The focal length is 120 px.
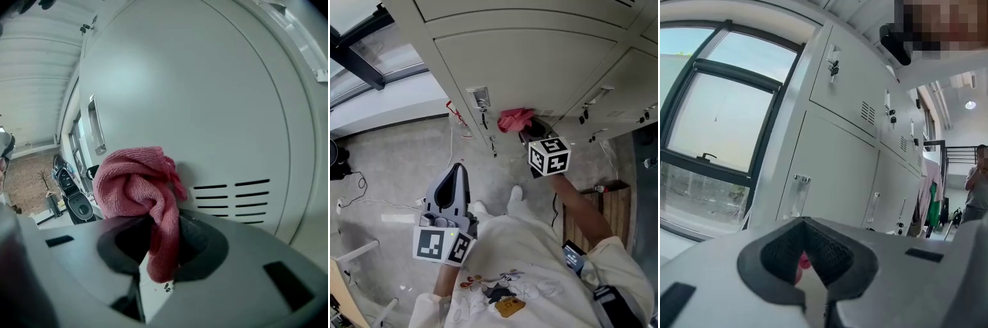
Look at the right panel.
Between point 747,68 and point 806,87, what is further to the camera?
point 747,68

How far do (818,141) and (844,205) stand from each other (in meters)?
0.190

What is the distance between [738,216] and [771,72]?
1.429 metres

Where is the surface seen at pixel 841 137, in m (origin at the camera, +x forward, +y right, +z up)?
(0.312, 0.049, 0.070)

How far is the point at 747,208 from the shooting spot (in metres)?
0.749

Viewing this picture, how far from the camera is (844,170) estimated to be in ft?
1.047

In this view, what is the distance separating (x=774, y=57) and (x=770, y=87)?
16.69 inches

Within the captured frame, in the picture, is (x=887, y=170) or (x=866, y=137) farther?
(x=887, y=170)

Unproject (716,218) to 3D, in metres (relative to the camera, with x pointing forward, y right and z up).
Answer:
(0.755, -1.000, -0.545)

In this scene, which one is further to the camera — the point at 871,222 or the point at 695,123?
the point at 695,123

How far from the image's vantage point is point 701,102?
533mm

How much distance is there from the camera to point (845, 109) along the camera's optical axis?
320mm

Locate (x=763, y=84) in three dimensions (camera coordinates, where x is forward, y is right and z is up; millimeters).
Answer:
(774, -487, 682)

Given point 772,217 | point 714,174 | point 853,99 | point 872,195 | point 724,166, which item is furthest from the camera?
point 724,166

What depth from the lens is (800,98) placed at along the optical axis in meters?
0.245

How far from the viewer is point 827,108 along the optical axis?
0.288 meters

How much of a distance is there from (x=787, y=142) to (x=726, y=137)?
2.636 ft

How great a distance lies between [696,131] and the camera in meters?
0.538

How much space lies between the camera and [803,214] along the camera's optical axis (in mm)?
260

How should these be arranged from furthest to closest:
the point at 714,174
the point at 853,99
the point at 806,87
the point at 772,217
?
the point at 714,174 > the point at 853,99 > the point at 806,87 > the point at 772,217

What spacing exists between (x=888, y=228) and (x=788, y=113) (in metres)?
0.623

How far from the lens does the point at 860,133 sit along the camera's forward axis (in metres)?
0.354

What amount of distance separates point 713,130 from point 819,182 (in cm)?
93.1
